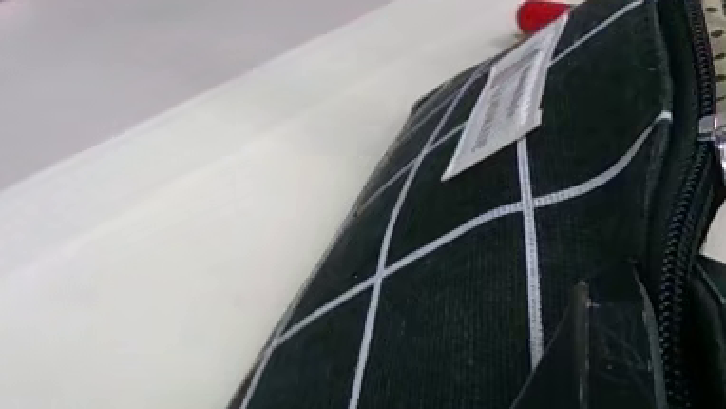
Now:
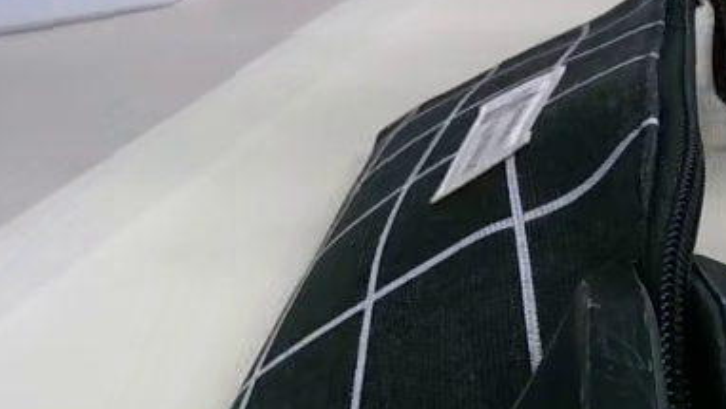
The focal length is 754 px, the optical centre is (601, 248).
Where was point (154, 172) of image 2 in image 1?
[348, 58]
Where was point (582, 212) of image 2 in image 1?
moved
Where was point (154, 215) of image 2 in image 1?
[345, 94]
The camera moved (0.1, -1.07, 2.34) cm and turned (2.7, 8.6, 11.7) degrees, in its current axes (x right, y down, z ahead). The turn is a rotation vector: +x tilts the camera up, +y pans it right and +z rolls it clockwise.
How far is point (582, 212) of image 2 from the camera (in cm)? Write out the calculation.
Match in image 1: it moved, so can't triangulate
Estimated depth ≈ 12.9 cm
